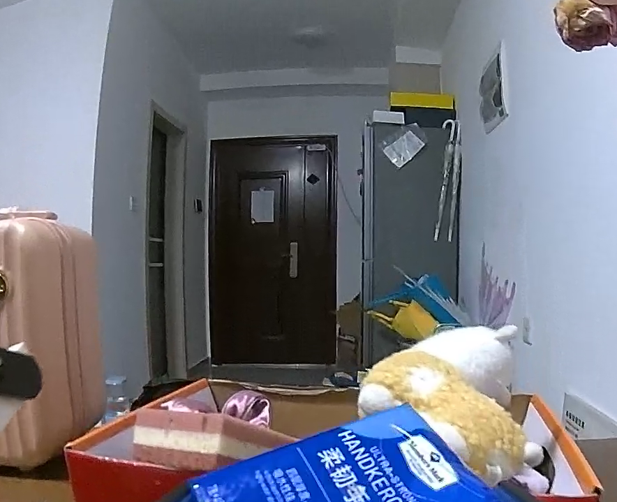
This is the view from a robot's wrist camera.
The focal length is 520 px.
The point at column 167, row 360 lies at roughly 3.96m from the camera.
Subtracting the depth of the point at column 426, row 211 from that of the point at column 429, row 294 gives -0.51m.
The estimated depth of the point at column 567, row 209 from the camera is 1.41m.
